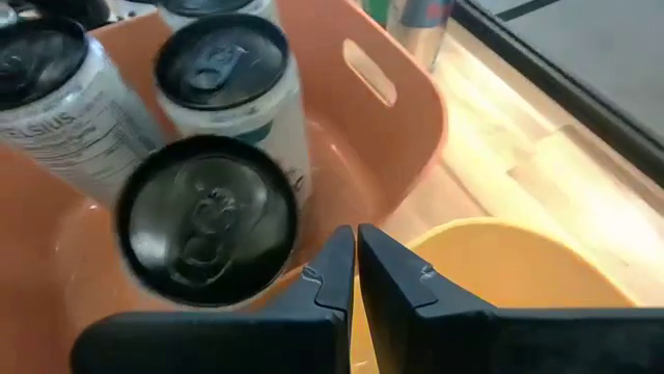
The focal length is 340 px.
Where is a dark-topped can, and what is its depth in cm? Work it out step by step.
Position in the image: (205, 217)
Edge pixels: (116, 228), (297, 215)
Size in the image = sqrt((297 - 116)**2 + (228 - 215)**2) = 181 px
Real size ~ 5.4 cm
Distance from the camera = focal length * real size / size in the image = 340 * 5.4 / 181 = 10.1 cm
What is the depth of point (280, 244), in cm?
10.9
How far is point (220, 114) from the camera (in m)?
0.122
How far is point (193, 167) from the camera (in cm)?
10.9
